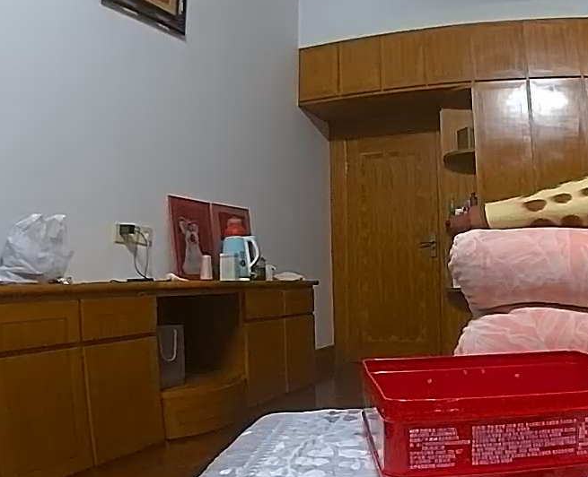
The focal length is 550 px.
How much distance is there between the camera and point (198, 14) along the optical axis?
3062 mm

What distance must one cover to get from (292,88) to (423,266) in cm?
168.1

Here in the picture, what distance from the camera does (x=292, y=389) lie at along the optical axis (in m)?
2.873

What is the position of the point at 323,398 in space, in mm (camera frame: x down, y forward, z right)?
(849, 2853, 151)

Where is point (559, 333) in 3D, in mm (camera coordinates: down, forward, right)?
(187, 1045, 552)

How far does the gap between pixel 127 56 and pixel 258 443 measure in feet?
8.086

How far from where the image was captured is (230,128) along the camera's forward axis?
3.349m

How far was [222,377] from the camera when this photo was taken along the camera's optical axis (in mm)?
2385

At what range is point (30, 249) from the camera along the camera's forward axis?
1.648 m

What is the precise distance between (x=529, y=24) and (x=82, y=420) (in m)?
3.586

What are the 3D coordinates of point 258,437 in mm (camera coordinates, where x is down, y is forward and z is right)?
(192, 514, -37)

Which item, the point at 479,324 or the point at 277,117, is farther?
the point at 277,117

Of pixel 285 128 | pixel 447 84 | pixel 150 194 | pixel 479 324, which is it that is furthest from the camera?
pixel 285 128

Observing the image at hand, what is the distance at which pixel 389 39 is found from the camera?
3.883m

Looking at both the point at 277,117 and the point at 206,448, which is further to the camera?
the point at 277,117

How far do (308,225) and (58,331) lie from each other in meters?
2.758

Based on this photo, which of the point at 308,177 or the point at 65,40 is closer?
the point at 65,40

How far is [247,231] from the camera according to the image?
11.250ft

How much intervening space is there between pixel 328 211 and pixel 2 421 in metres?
3.413

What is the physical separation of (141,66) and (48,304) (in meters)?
1.510

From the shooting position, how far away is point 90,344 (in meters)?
1.693

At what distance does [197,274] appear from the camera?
9.169 ft

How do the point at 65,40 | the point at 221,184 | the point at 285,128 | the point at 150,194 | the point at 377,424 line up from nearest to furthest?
the point at 377,424 → the point at 65,40 → the point at 150,194 → the point at 221,184 → the point at 285,128
